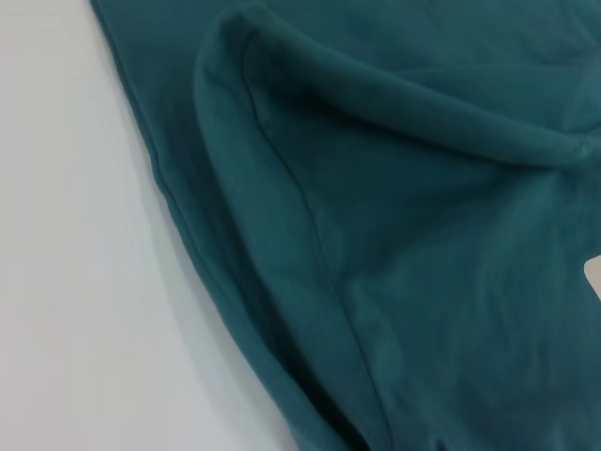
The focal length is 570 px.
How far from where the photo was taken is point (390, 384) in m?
0.220

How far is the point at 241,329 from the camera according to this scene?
0.697 ft

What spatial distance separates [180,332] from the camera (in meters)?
0.207

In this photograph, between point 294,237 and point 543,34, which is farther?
point 543,34

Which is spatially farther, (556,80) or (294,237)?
(556,80)

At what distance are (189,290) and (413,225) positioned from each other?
4.14 inches

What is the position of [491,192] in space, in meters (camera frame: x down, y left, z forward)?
(-0.018, -0.096, 0.280)

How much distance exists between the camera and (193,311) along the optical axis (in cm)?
21.2

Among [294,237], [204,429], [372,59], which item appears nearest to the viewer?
[204,429]

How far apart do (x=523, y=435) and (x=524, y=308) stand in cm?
5.5

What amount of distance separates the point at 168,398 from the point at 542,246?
0.610ft

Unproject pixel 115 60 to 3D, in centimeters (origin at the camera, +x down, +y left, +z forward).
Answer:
(-7.3, 7.7, 24.9)

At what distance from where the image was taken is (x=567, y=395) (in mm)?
242

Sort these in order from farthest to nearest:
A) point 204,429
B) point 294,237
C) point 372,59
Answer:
1. point 372,59
2. point 294,237
3. point 204,429

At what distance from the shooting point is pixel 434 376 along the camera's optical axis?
228 millimetres

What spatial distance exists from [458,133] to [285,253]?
112mm

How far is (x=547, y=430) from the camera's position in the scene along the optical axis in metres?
0.232

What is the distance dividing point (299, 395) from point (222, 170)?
9.3cm

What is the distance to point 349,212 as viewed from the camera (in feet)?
0.825

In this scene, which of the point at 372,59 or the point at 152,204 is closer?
the point at 152,204

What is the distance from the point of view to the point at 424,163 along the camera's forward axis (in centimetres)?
27.7

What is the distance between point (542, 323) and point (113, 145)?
19.9cm

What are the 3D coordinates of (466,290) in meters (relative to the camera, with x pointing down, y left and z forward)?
(0.027, -0.075, 0.249)
